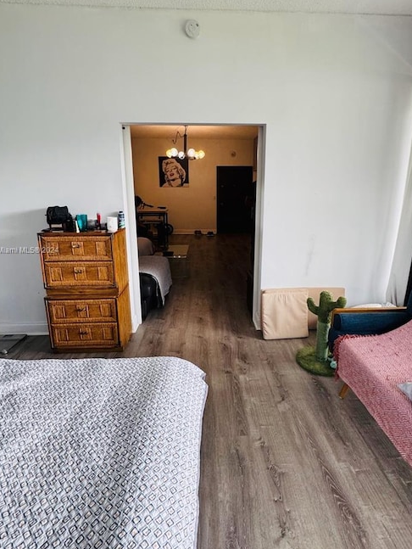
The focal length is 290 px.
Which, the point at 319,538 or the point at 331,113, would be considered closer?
the point at 319,538

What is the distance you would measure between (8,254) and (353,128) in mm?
3577

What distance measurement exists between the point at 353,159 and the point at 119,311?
2654 mm

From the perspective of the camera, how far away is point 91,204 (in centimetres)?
281

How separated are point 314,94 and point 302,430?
2.74 m

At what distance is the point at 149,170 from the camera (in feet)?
25.7

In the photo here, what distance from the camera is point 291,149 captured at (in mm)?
2657

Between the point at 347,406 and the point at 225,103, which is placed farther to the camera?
the point at 225,103

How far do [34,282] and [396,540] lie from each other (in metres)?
3.26

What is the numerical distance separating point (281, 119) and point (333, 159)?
0.64 m

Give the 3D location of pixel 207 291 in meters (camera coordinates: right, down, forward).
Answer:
(0.03, 0.22, 4.29)

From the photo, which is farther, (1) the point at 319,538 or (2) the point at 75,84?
(2) the point at 75,84

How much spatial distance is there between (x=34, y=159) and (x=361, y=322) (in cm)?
313

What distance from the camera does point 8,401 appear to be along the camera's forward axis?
4.42ft

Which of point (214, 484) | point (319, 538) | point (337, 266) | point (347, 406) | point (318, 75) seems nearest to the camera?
point (319, 538)

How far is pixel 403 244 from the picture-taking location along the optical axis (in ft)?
9.01

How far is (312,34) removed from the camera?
7.76 feet

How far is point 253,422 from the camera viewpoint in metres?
1.98

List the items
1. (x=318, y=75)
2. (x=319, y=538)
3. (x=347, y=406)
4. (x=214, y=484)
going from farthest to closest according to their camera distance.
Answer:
(x=318, y=75)
(x=347, y=406)
(x=214, y=484)
(x=319, y=538)

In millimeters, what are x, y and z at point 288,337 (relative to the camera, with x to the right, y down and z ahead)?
(848, 617, 2991)

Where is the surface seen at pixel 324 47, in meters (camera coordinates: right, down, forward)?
(1.06, -2.05, 2.40)

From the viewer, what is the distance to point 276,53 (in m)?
2.41

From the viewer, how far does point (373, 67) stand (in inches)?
96.6
